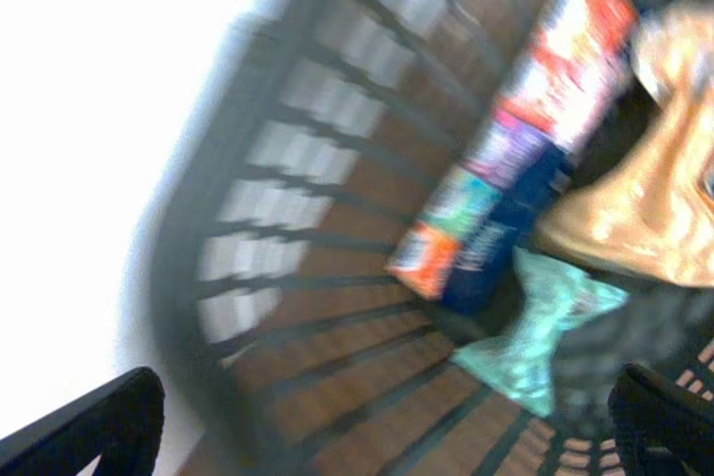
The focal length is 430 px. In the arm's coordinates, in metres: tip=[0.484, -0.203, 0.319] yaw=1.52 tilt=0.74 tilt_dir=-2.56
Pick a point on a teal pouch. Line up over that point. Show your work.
Teal pouch: pixel (541, 329)
Where the gripper would land: (572, 321)
Offset right in the image ~ -0.024 m
Offset up in the image ~ -0.007 m
Image right, in the arm's axes = (cos(yaw), sin(yaw)) = (cos(1.52), sin(1.52)) = (0.051, 0.999)
Image up, in the arm's axes = (-sin(yaw), cos(yaw)) = (-0.999, 0.051)
Move = offset right * image right + offset up * image up = -0.024 * (0.051, 0.999) + (-0.007) * (-0.999, 0.051) = (0.006, -0.024) m
Target = tip + move = (0.484, -0.203) + (0.006, -0.024) = (0.490, -0.227) m
Length of the move = sqrt(0.006**2 + (-0.024)**2) = 0.025 m
Lined up before moving (within 0.02 m)? 0.025 >= 0.02, so no
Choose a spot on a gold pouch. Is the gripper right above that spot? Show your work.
Gold pouch: pixel (667, 210)
Where the gripper would land: (572, 321)
Offset right in the image ~ 0.069 m
Offset up in the image ~ 0.080 m
Image right, in the arm's axes = (cos(yaw), sin(yaw)) = (cos(1.52), sin(1.52)) = (0.051, 0.999)
Image up, in the arm's axes = (-sin(yaw), cos(yaw)) = (-0.999, 0.051)
Move = offset right * image right + offset up * image up = 0.069 * (0.051, 0.999) + 0.080 * (-0.999, 0.051) = (-0.076, 0.073) m
Target = tip + move = (0.484, -0.203) + (-0.076, 0.073) = (0.408, -0.130) m
Length of the move = sqrt((-0.076)**2 + 0.073**2) = 0.105 m
Lined up (within 0.02 m)? 0.105 >= 0.02, so no
